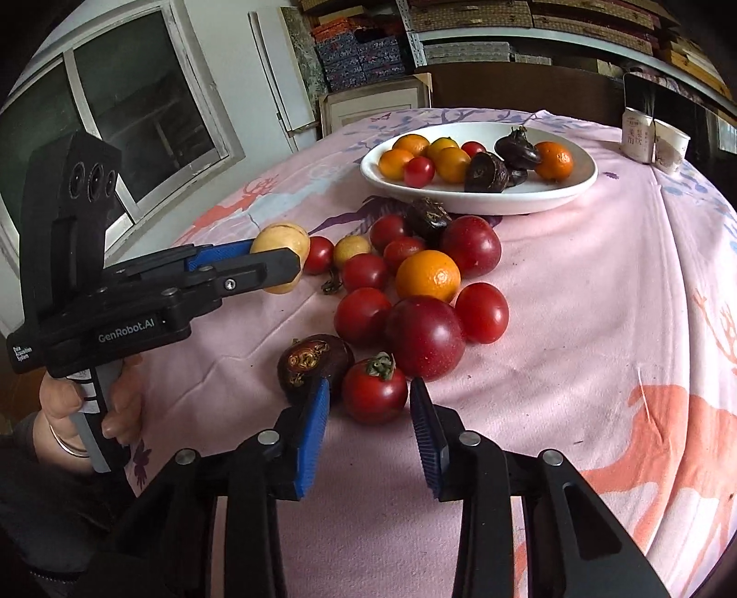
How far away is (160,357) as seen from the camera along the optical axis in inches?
7.57

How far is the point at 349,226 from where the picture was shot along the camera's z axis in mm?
255

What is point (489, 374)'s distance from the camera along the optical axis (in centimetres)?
12.8

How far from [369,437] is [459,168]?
23.4 cm

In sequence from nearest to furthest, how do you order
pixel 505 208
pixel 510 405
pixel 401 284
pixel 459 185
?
1. pixel 510 405
2. pixel 401 284
3. pixel 505 208
4. pixel 459 185

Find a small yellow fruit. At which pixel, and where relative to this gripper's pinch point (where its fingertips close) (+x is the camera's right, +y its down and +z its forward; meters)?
(351, 249), offset (-0.014, -0.081, 0.064)

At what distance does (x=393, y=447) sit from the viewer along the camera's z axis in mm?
114

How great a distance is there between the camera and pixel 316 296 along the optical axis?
7.84 inches

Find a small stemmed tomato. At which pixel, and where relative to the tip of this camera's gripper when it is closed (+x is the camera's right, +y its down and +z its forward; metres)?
[374,391], offset (0.000, -0.005, -0.019)

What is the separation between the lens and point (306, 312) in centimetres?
19.0

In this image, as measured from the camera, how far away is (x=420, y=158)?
24.1 cm

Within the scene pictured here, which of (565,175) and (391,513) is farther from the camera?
(565,175)

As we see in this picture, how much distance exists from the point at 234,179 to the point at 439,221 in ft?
4.392

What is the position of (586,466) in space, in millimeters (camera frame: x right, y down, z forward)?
(92, 65, 81)

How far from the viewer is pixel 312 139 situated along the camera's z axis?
141.0cm

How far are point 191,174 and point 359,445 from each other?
1.447m

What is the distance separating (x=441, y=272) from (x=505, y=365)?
0.059 meters

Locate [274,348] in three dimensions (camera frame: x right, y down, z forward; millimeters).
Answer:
(-62, 23, 175)

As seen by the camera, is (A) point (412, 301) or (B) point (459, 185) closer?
(A) point (412, 301)
